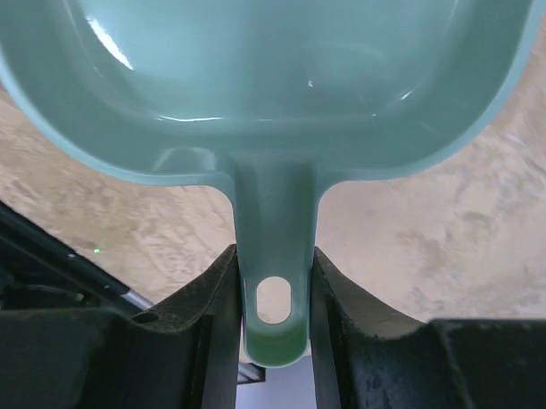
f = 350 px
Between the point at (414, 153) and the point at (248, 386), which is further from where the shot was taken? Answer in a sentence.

Of the point at (248, 386) and the point at (414, 153), the one farther from the camera is the point at (248, 386).

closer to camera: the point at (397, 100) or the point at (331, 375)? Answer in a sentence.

Of the point at (397, 100) and the point at (331, 375), nearest the camera position is the point at (331, 375).

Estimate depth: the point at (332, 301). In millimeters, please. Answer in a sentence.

Relative to the camera, the point at (332, 301) sits at a depth of 86 millimeters.

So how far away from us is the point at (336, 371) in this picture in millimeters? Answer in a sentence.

From the lens, the point at (336, 371) is about 66 millimeters away.

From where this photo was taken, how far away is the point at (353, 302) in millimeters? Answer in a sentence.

The distance between the lens and the point at (353, 302) is 86 millimeters.

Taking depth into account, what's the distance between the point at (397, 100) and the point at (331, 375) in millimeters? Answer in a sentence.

The point at (397, 100) and the point at (331, 375) are 89 millimeters apart.

